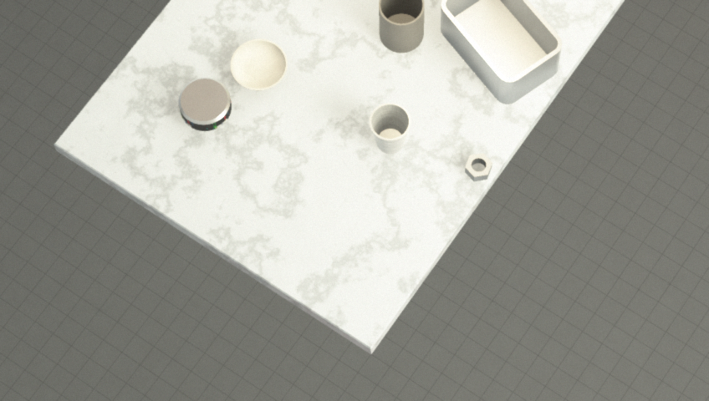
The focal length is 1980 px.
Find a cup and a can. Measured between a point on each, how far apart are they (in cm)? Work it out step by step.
Cup: pixel (390, 127), depth ≈ 323.9 cm
Can: pixel (205, 104), depth ≈ 323.3 cm
Difference in the image plane ≈ 30.3 cm
Depth difference = 323.9 − 323.3 = 0.6 cm
Total distance = √(difference in the image plane² + depth difference²) = √(30.3² + 0.6²) = 30.3 cm
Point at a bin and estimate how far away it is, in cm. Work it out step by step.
Location: (502, 44)
Edge pixels: (467, 64), (534, 7)
Apparent size = √((534 − 467)² + (64 − 7)²) = 88 px
True size ≈ 14.4 cm
Distance from the camera = focal length × true size / apparent size = 1980 × 14.4 / 88 = 324.0 cm
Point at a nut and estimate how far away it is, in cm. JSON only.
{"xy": [481, 160], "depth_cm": 320.9}
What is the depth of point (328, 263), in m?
3.16
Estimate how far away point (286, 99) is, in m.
3.27
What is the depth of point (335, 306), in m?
3.13
